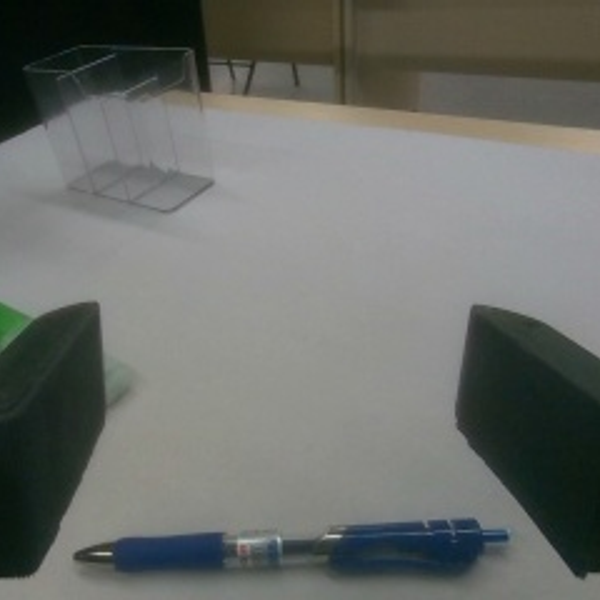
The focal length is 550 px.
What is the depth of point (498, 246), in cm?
31.8
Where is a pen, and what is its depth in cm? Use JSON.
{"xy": [433, 546], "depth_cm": 17.6}
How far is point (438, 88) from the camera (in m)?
2.259
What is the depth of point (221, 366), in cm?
27.1
